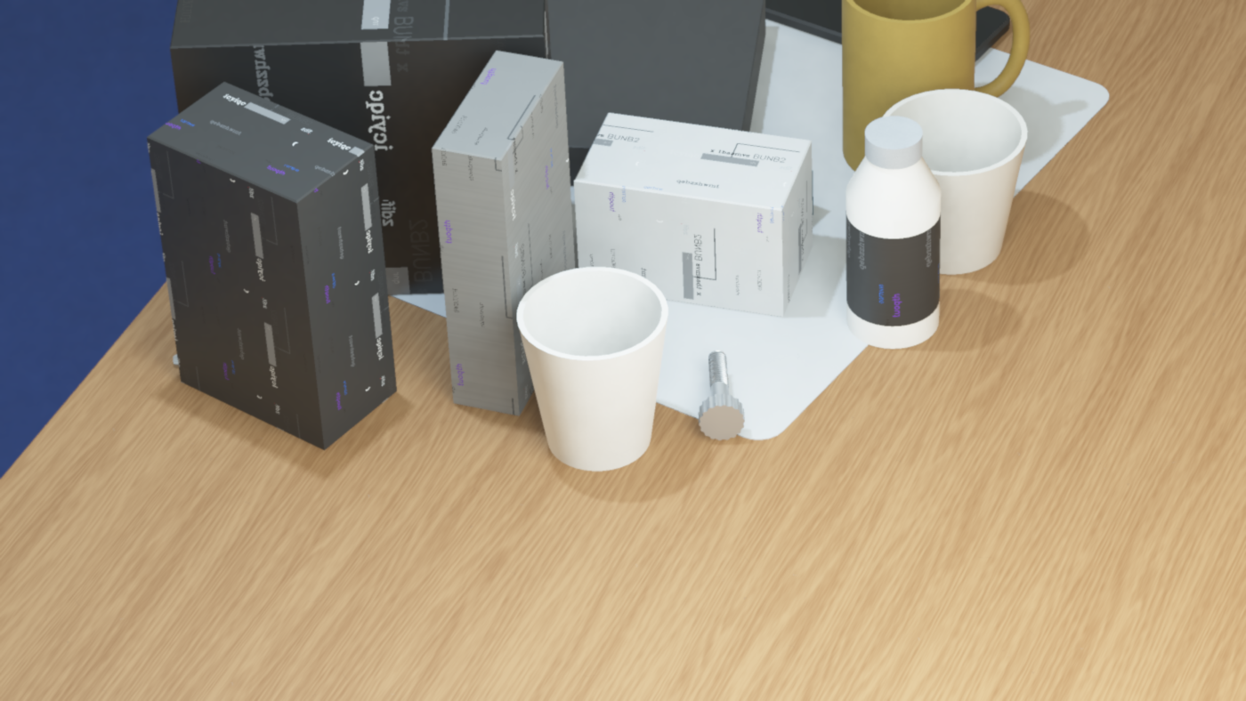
In the real scene, the cup at x=594, y=363 and the spot at x=226, y=267 are separated by 0.2m, point to point.
The camera depth at the cup at x=594, y=363 is 2.0m.
The depth of the bottle at x=893, y=238 is 2.1m.
